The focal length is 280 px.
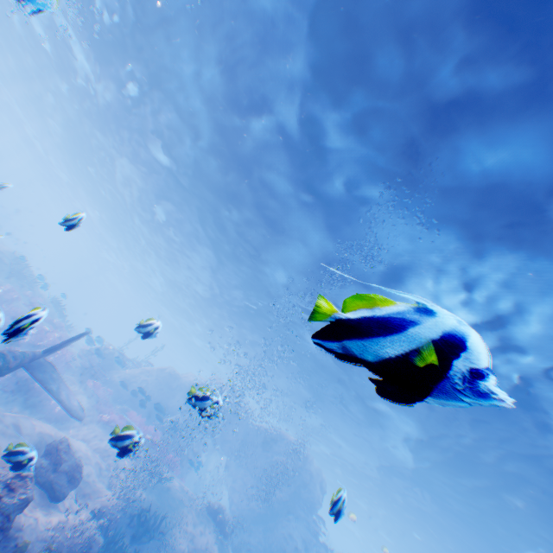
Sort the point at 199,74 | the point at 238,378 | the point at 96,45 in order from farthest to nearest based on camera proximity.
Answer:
the point at 238,378 > the point at 96,45 > the point at 199,74

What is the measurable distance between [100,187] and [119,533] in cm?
3155

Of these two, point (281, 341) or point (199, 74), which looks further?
point (281, 341)

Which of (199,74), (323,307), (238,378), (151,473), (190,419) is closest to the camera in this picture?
(323,307)

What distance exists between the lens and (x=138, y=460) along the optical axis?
14.3m

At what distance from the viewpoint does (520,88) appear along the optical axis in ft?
19.7

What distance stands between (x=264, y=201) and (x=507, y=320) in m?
10.7

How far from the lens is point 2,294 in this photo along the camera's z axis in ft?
60.8

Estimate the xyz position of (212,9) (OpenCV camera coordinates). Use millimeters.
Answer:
(-2274, -9415, 9766)

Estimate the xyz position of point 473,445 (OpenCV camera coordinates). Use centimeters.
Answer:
(972, 832, 1362)

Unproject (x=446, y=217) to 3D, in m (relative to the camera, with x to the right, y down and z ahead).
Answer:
(5.21, -1.82, 8.49)

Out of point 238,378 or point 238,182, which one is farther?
point 238,378

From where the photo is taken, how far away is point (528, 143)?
6398mm

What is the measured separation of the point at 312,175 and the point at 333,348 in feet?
35.4

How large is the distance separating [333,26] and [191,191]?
41.3 ft

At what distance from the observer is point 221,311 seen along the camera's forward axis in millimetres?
27266

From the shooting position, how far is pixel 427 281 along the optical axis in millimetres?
10188

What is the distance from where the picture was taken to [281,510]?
20.7 meters

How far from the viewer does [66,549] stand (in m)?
6.35

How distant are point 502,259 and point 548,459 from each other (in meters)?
9.40

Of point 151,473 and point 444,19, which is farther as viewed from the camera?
point 151,473

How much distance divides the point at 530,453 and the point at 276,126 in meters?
17.0

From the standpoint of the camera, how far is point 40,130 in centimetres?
3388
